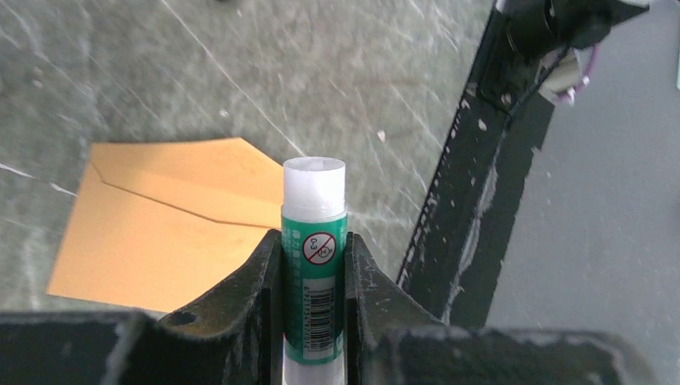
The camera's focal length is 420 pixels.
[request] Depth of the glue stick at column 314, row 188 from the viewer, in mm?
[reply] 112mm
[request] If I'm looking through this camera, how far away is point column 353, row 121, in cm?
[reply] 43.3cm
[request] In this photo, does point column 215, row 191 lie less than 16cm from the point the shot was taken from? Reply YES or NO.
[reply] NO
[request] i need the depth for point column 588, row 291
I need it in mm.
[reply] 531mm
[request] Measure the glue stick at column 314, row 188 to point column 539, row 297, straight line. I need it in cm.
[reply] 47.4cm
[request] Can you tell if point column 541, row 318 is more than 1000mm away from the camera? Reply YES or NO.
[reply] NO
